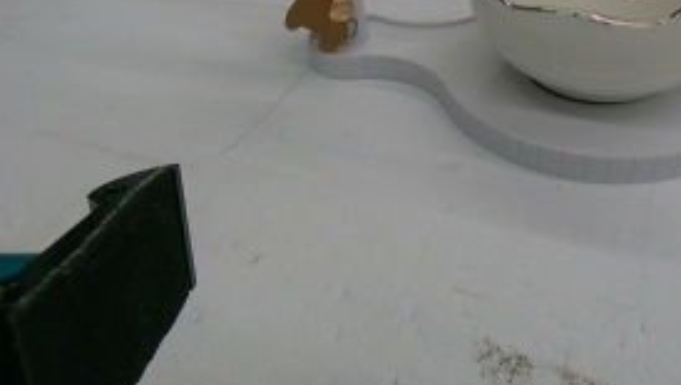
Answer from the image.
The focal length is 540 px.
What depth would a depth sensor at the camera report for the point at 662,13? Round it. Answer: roughly 26 cm
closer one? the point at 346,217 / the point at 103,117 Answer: the point at 346,217
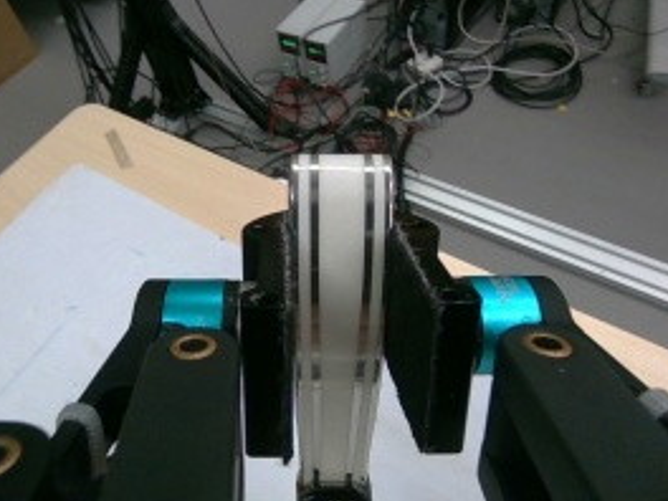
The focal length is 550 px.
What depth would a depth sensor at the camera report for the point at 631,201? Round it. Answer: roughly 120 cm
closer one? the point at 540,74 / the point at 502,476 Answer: the point at 502,476
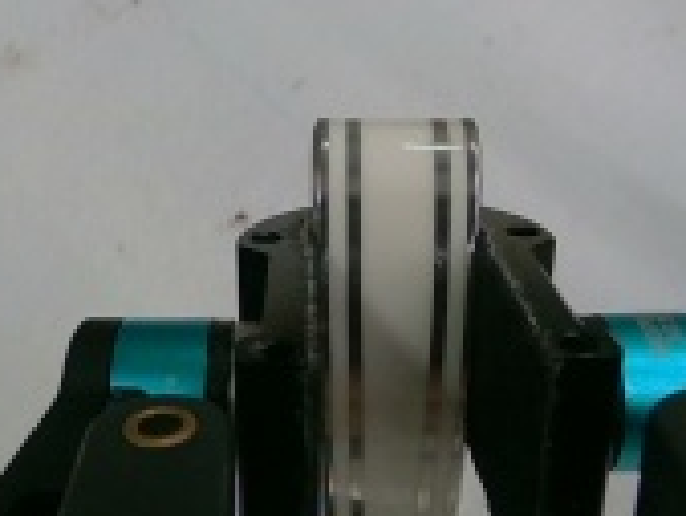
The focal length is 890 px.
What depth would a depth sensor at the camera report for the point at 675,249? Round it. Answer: roughly 28 cm
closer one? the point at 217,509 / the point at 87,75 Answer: the point at 217,509
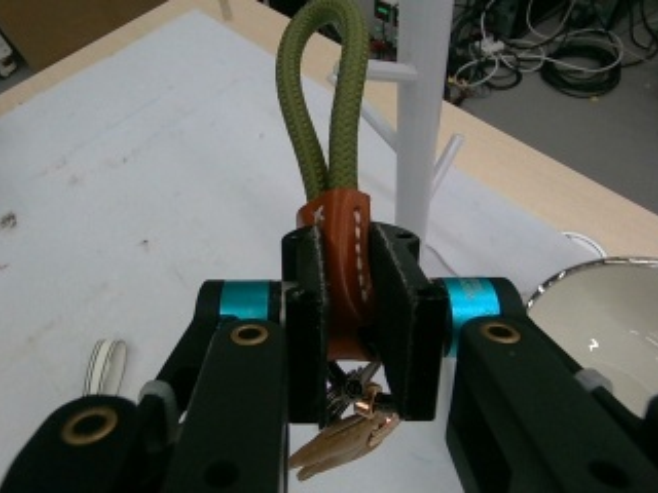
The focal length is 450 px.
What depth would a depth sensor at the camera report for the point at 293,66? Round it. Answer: roughly 12 cm
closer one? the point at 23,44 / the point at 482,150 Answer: the point at 482,150
